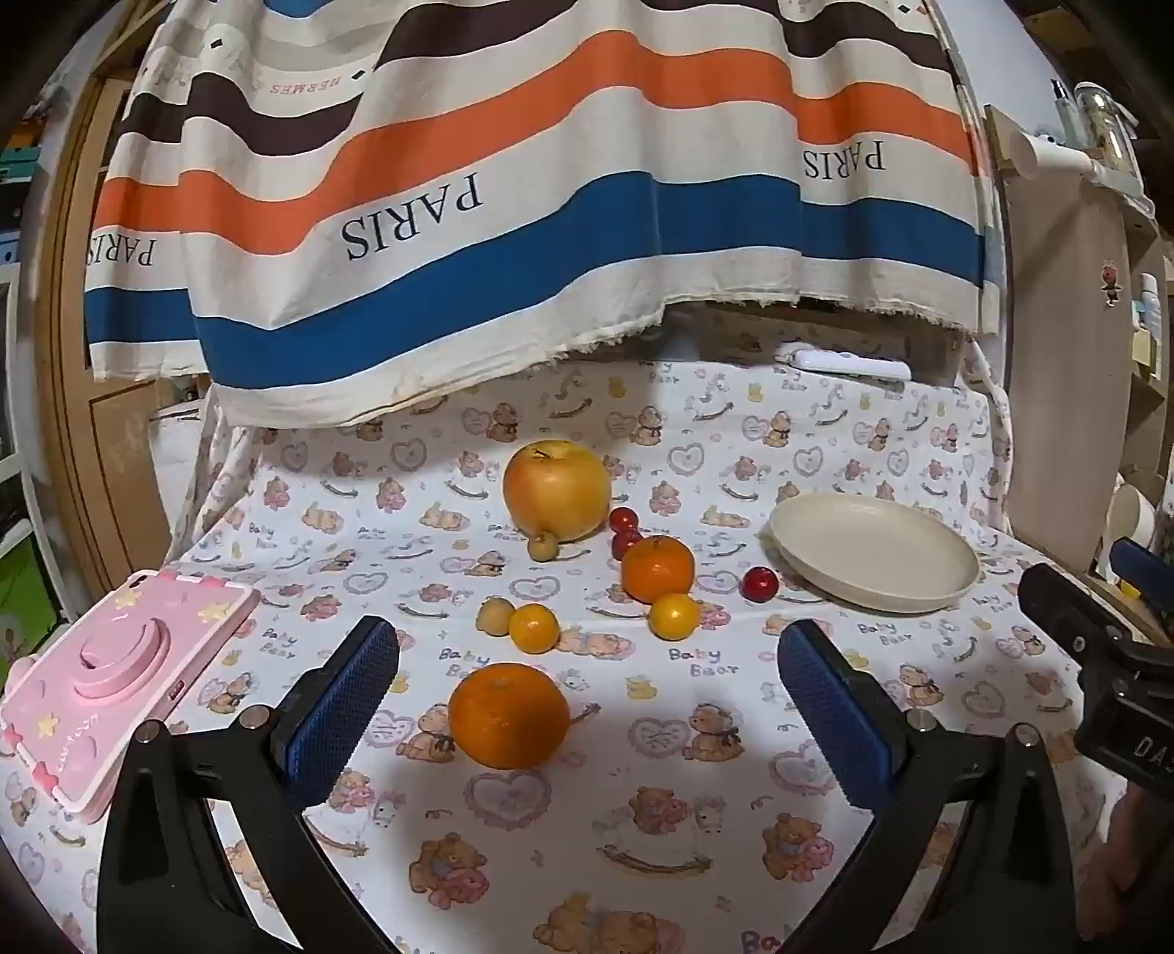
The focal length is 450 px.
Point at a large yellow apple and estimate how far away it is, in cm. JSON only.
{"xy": [556, 489], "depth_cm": 34.0}
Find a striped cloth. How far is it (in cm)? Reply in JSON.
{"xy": [478, 206], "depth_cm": 30.0}
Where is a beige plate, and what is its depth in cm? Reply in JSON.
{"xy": [874, 551], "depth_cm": 33.2}
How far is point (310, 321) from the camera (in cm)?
31.1
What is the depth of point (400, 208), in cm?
30.0
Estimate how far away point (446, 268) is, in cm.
31.4
